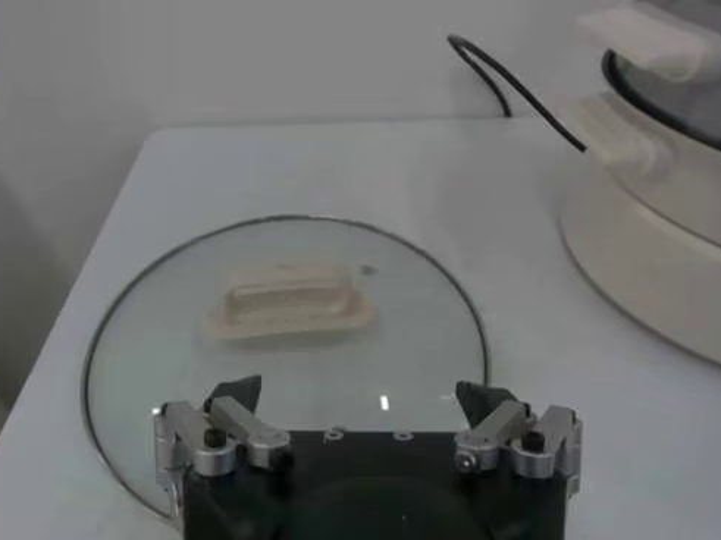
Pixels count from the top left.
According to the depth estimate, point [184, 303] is 348 mm from the camera.
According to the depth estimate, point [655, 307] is 346 mm from the camera.
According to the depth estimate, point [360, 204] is 463 mm from the camera.
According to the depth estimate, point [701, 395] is 321 mm from the camera.
